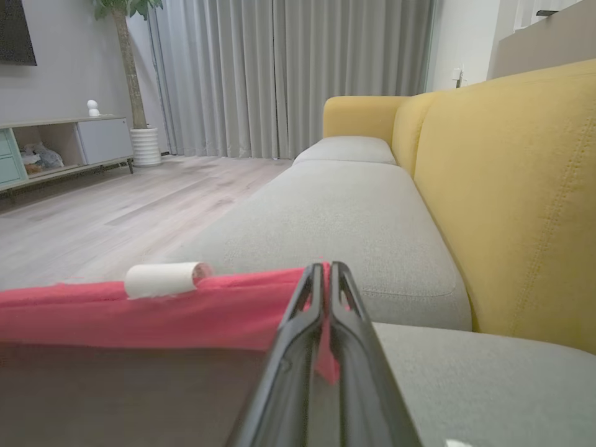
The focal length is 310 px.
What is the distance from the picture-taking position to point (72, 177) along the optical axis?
9.225 feet

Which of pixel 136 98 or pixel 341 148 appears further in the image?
pixel 136 98

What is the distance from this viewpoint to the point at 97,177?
2.83 metres

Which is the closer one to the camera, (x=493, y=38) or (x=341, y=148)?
(x=493, y=38)

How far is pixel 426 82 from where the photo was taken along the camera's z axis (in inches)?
120.46

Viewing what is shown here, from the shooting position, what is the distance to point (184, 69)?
3567 mm

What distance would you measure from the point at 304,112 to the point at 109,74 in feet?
6.08

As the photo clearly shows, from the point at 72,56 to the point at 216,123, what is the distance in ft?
4.57

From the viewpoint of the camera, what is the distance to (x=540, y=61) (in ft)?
3.09

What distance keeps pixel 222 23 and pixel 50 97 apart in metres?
1.77

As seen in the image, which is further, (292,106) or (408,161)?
(292,106)

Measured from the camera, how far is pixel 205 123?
3.71 metres

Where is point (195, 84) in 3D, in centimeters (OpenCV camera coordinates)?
(-113.0, -153.2, 360.0)

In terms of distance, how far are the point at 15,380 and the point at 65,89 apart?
304.3 cm

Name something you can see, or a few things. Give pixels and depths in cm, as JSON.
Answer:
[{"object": "grey seats", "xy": [347, 212], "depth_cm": 70.0}]

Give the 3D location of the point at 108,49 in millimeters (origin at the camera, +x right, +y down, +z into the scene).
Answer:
(-1713, -1569, 2974)

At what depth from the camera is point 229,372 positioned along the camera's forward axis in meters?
0.26

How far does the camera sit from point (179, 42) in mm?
3484
